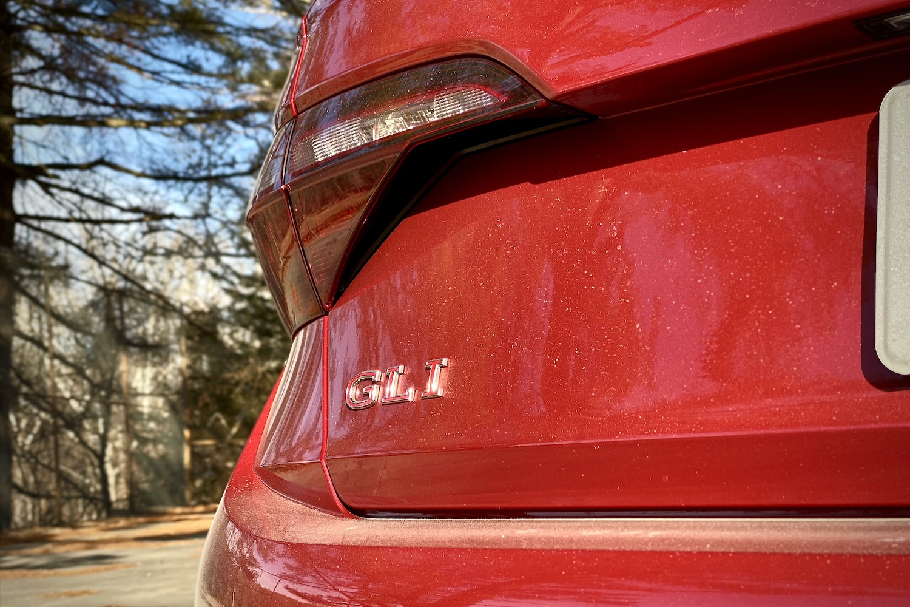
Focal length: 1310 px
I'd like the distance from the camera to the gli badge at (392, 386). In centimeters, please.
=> In this image, the depth of the gli badge at (392, 386) is roughly 126 centimeters.
